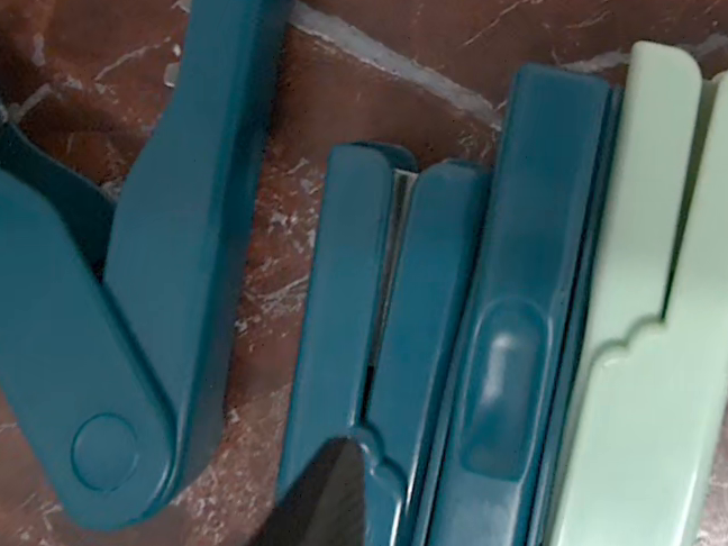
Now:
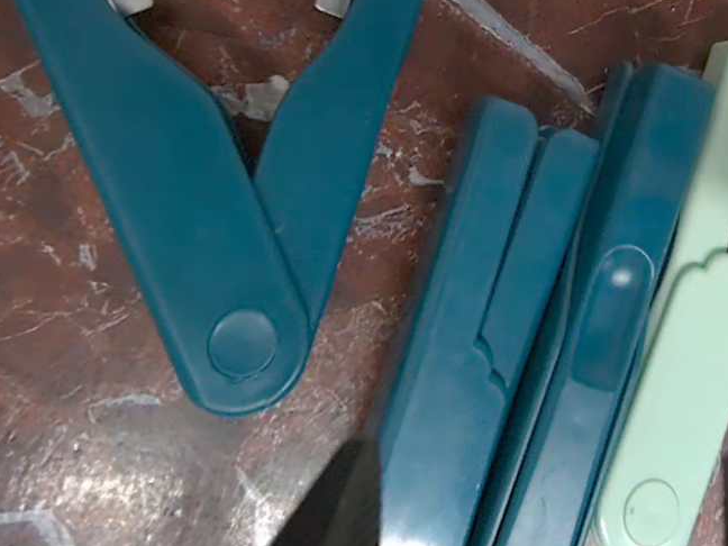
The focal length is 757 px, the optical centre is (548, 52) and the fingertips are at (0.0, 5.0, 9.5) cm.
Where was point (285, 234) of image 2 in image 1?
[140, 332]
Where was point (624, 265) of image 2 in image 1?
[508, 322]
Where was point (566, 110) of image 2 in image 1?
[475, 135]
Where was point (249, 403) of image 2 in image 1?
[123, 515]
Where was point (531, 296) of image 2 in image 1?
[424, 368]
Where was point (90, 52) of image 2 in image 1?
out of view
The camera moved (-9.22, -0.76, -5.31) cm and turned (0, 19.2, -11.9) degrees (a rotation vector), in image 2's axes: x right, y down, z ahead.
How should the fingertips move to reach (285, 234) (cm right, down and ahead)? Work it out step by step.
Same point in image 1: (140, 332)
Lens distortion: small
Corrected for the turn = (140, 332) rotated by (0, -19.2, 11.9) degrees = (-352, 271)
Parallax in x = -352 - 285 = -637 px
Pixels from centre = -352 - 548 = -900 px
Depth = (focal length * move right - pixels from centre * move ahead) / parallax = (757 * (-9.22) - (-900) * (-5.31)) / (-637) = (-6979.54 - 4779) / (-637) = -11758.54 / (-637) = 18.5 cm
Right of the camera ≈ -6.4 cm
Down from the camera ≈ 4.2 cm
From the fingertips = (right, down, depth) - fingertips = (-6.4, 4.2, 18.5) - (0.0, 5.0, 9.5) = (-6.4, -0.8, 9.0) cm
Would closing now pinch that exact spot? no
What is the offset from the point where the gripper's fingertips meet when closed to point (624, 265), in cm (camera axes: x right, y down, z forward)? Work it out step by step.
Same point in image 1: (508, 322)
Lens distortion: small
Corrected for the turn = (508, 322) rotated by (0, -19.2, 11.9) degrees = (178, 304)
Parallax in x = 178 - 624 = -446 px
Pixels from centre = 178 - 548 = -370 px
Depth = (focal length * move right - pixels from centre * move ahead) / parallax = (757 * (-9.22) - (-370) * (-5.31)) / (-446) = (-6979.54 - 1964.7) / (-446) = -8944.24 / (-446) = 20.1 cm
Right of the camera ≈ 2.0 cm
Down from the camera ≈ 5.3 cm
From the fingertips = (right, down, depth) - fingertips = (2.0, 5.3, 20.1) - (0.0, 5.0, 9.5) = (2.0, 0.3, 10.6) cm
Would closing now pinch that exact spot? no
